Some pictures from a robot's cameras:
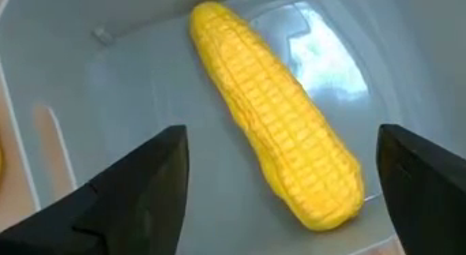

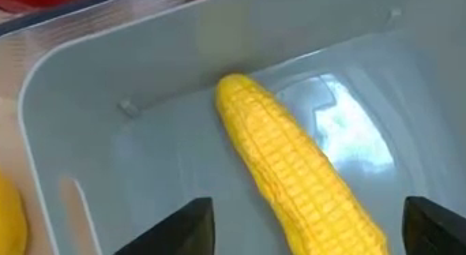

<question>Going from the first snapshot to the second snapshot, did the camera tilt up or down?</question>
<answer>up</answer>
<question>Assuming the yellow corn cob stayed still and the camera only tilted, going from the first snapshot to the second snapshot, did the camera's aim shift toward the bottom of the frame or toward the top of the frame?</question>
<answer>toward the top of the frame</answer>
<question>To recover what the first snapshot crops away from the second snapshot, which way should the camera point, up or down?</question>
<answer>up</answer>
